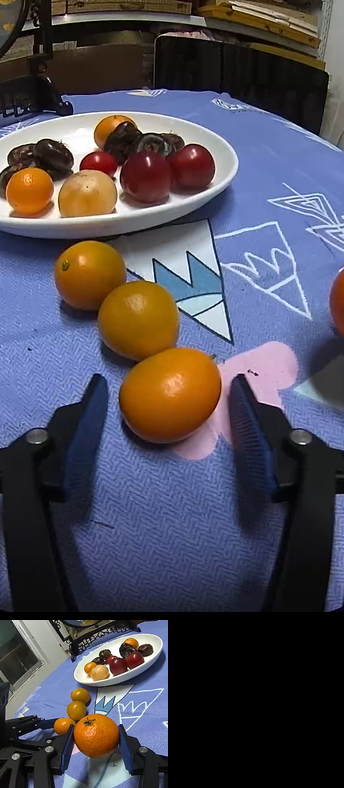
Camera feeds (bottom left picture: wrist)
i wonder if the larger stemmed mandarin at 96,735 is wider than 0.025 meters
yes

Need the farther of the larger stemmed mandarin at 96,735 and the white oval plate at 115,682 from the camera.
white oval plate

